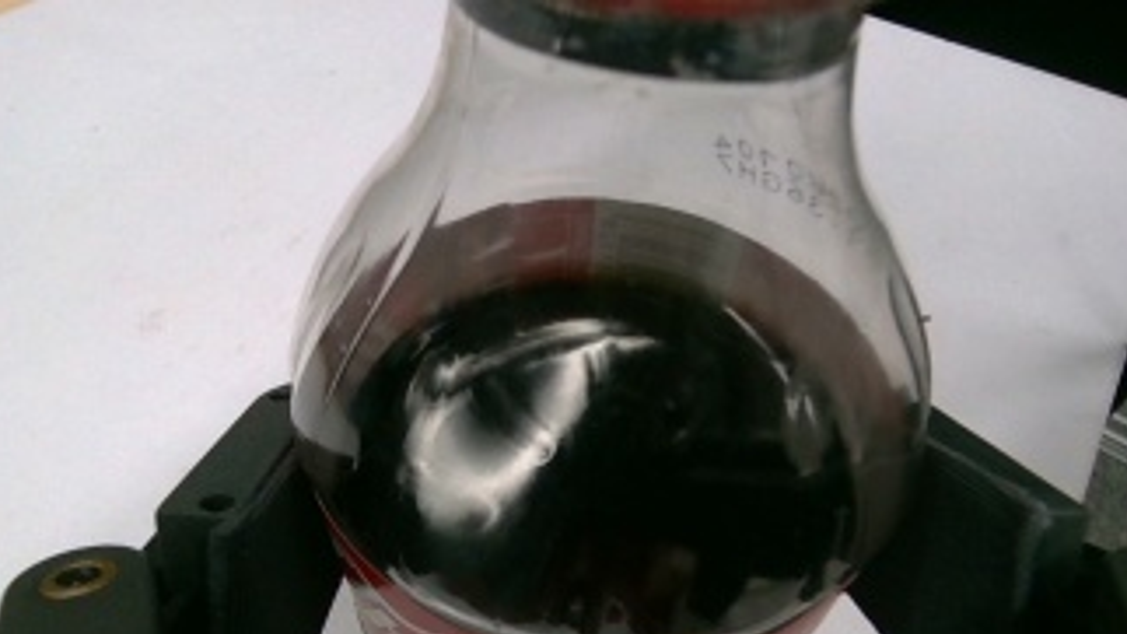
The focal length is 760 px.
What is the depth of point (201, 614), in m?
0.077
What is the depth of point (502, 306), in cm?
6.6
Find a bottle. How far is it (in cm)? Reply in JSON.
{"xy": [607, 397], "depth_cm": 6.5}
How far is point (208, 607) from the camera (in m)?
0.077
